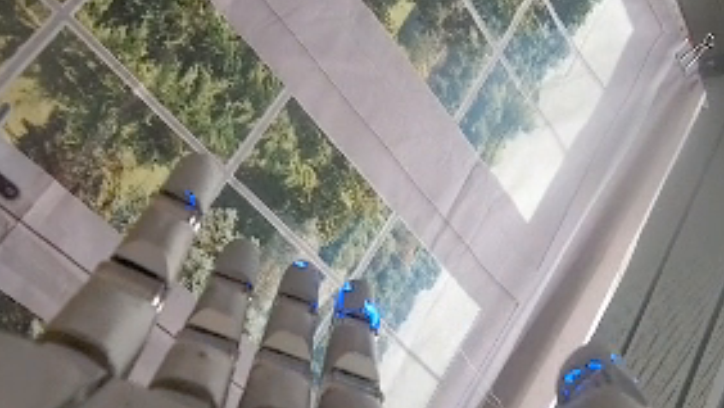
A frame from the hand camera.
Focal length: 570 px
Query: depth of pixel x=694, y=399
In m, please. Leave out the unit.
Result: 1.374
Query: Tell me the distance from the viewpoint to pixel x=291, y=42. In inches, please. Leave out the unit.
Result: 25.9
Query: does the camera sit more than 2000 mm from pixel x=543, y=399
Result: Nope.
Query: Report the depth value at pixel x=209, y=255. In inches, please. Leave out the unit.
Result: 23.2
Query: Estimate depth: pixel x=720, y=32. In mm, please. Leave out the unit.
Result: 2082
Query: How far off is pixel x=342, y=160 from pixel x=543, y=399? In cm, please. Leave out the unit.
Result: 45.5
